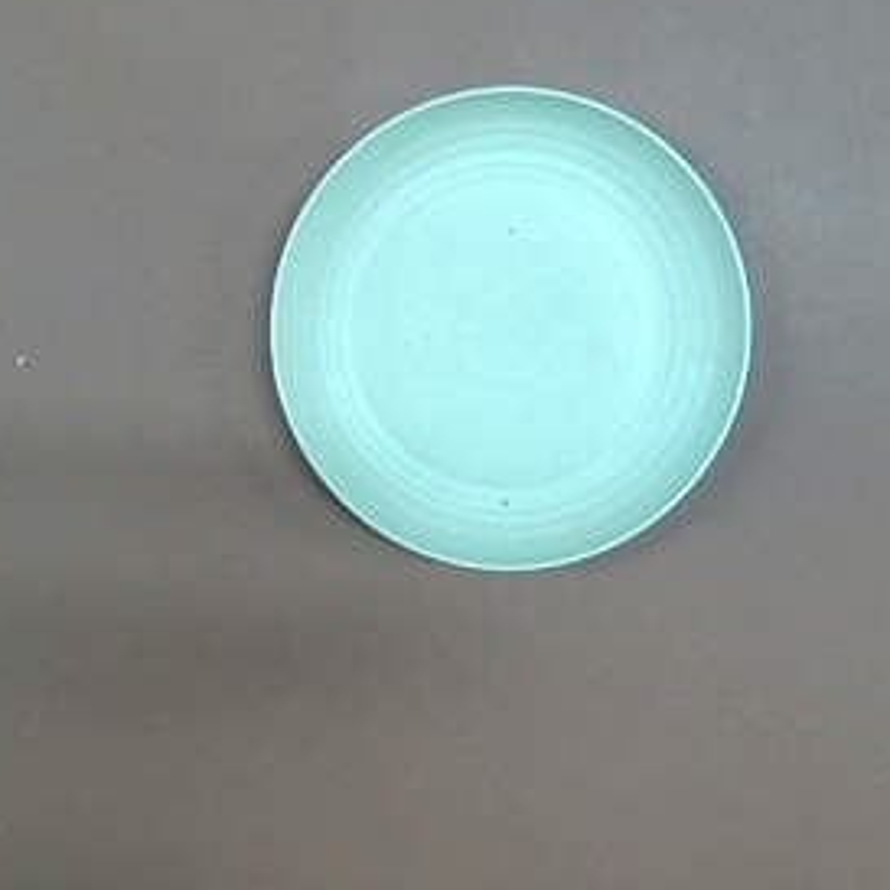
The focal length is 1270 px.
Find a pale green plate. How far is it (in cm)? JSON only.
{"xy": [506, 295], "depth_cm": 60.9}
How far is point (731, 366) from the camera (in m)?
0.601
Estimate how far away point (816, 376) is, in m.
0.618
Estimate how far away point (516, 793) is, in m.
0.648
